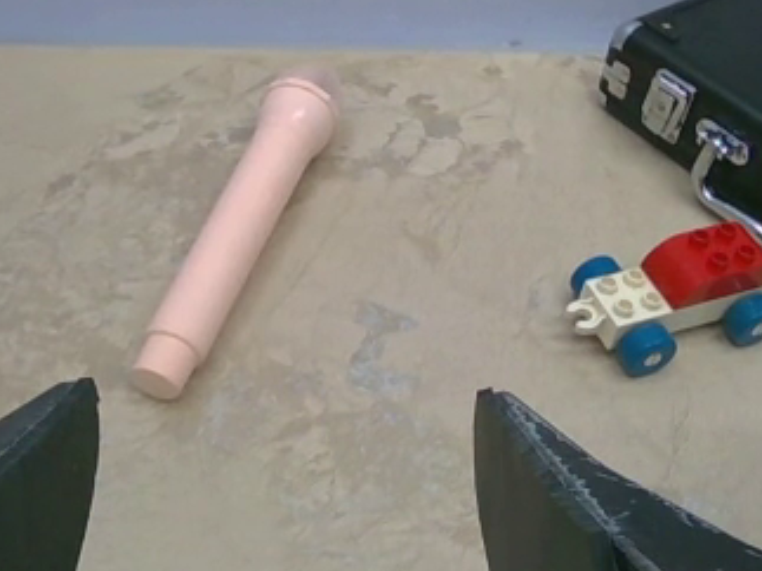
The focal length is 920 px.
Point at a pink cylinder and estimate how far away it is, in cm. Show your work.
Pixel: (298, 116)
Edges: (207, 219), (262, 247)
Apparent size = √((262 - 207)² + (247 - 219)²) = 62 px
Physical size ≈ 3.2 cm
Distance = focal length · physical size / apparent size = 920 · 3.2 / 62 = 47.5 cm
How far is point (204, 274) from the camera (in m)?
0.451
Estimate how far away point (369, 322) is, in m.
0.473
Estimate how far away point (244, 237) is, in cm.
47.5
